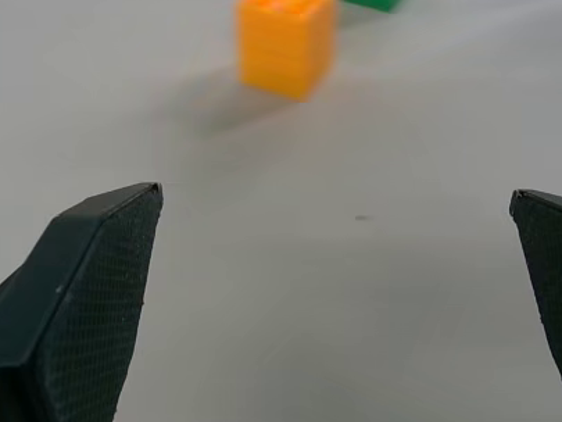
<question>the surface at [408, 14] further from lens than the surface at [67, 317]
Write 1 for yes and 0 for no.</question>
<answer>1</answer>
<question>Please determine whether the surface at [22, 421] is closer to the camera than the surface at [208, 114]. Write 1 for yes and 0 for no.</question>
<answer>1</answer>
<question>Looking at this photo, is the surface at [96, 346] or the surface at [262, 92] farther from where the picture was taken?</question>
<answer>The surface at [262, 92].</answer>
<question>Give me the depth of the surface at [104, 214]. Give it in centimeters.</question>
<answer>7.8 centimeters.</answer>
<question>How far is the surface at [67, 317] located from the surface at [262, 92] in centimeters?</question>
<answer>18.0 centimeters.</answer>
